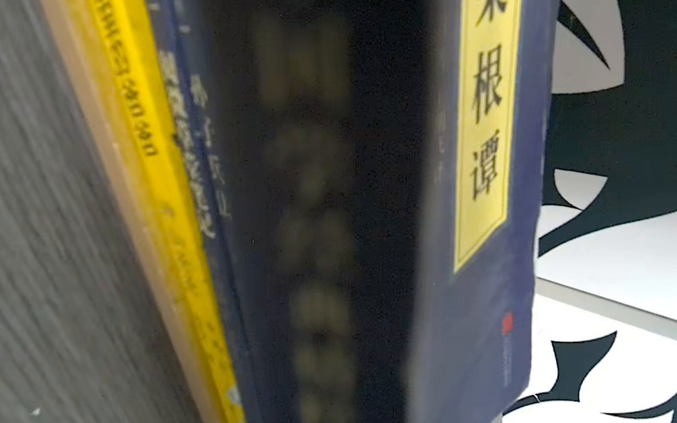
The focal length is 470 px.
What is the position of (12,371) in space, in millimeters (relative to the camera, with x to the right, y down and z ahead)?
(-83, 38, 131)

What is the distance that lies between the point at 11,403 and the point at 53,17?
9.7cm

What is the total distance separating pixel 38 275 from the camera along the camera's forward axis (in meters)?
0.129

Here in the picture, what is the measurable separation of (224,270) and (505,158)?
7.6 centimetres

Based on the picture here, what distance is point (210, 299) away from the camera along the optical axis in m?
0.110

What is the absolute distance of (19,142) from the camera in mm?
118

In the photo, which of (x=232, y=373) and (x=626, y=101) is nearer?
(x=232, y=373)

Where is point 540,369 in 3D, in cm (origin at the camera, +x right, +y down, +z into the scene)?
(19.3, 14.0, 44.9)

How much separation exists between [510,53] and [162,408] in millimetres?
151

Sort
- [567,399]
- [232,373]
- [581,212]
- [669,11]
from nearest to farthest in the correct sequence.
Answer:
[232,373] → [669,11] → [581,212] → [567,399]

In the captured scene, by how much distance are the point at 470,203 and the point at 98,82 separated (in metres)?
0.086

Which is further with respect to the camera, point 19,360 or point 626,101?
point 626,101

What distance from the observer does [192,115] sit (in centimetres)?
8.7

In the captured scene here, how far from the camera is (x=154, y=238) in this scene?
10.7 centimetres

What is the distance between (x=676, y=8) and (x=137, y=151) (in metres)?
0.291

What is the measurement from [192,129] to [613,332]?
15.63 inches

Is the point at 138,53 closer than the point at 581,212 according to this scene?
Yes

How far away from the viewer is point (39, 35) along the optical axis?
0.376ft

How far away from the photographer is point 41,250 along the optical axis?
12.8 centimetres

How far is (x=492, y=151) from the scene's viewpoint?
118mm

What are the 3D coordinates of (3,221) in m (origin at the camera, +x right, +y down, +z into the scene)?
(-0.081, 0.001, 0.120)

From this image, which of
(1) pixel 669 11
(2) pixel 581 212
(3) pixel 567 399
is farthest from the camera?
(3) pixel 567 399

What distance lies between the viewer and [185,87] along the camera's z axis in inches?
3.33
